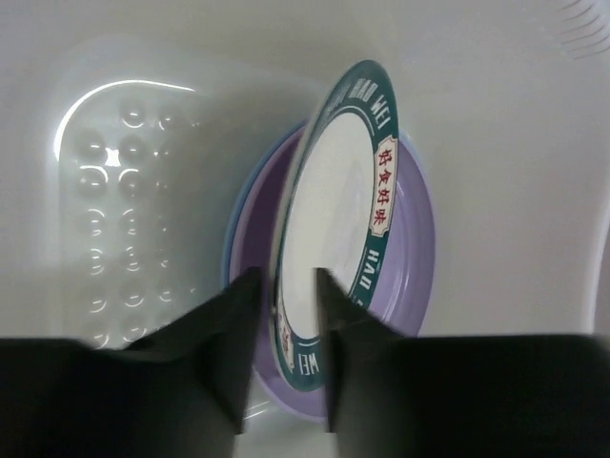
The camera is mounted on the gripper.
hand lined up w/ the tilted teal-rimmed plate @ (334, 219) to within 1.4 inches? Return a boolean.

true

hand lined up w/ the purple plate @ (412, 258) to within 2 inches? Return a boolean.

false

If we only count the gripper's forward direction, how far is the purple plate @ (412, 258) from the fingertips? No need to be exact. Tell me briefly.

Estimated 3 inches.

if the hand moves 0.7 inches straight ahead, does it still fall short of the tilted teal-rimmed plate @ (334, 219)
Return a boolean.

true

